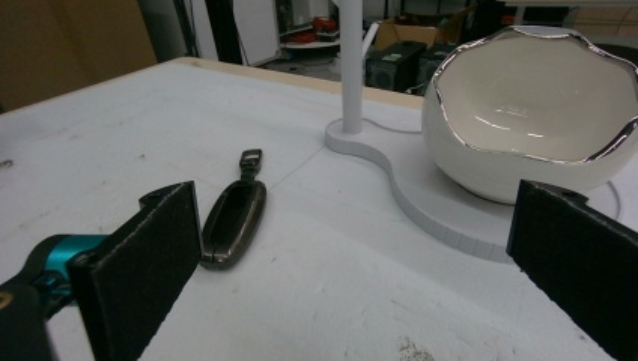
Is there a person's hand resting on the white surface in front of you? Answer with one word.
No

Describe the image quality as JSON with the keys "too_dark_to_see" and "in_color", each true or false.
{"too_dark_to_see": false, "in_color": true}

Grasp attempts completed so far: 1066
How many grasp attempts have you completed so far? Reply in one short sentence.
I have completed 1066 grasp attempts so far.

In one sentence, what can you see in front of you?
Between my black gripper fingers I see a white tabletop with a dark key-fob-shaped object on it and a cream bowl with a shiny wavy rim on a white stand, with a cluttered room behind.

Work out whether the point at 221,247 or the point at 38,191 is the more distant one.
The point at 38,191.

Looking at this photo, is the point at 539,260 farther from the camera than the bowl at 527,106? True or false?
False.

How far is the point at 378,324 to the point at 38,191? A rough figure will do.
Approximately 34 cm.

